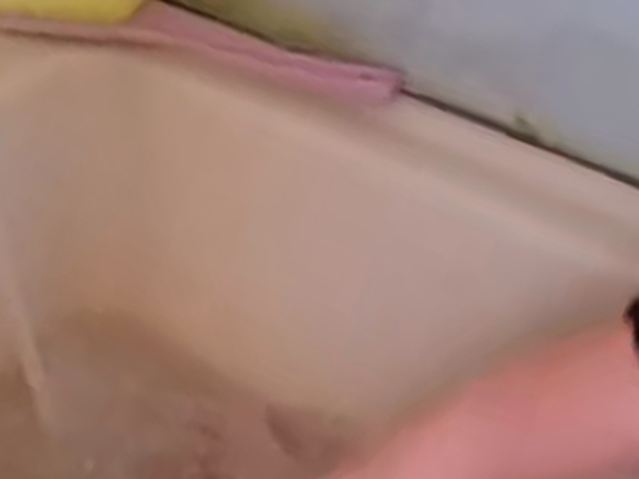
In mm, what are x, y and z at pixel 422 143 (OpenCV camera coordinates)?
(50, -47, 629)

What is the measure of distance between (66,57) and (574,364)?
0.352m

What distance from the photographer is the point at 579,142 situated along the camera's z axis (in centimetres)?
60.7

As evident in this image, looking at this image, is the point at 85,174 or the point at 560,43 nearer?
the point at 560,43

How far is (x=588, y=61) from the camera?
0.584m

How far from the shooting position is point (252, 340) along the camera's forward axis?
26.83 inches

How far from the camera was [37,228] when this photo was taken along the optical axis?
2.220 feet

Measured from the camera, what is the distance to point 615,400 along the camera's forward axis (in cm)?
40.8

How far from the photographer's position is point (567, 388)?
41.2 cm

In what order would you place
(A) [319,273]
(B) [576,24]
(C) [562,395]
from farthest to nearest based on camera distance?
(A) [319,273], (B) [576,24], (C) [562,395]

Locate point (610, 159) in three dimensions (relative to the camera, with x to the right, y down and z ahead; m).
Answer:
(0.133, -0.038, 0.601)

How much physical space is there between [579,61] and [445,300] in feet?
0.433

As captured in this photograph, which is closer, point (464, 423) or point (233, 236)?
point (464, 423)

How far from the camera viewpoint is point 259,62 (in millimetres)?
649

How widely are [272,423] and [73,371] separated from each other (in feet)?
0.376

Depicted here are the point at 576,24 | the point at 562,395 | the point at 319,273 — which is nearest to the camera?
the point at 562,395

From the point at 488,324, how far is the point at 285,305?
0.353 feet

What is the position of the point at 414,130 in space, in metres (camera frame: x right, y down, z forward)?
(0.047, -0.055, 0.634)

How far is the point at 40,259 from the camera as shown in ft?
2.242

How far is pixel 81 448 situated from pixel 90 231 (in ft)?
0.394

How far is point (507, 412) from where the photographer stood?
416 millimetres

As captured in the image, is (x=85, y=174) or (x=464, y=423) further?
(x=85, y=174)

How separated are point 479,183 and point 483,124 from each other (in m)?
0.036
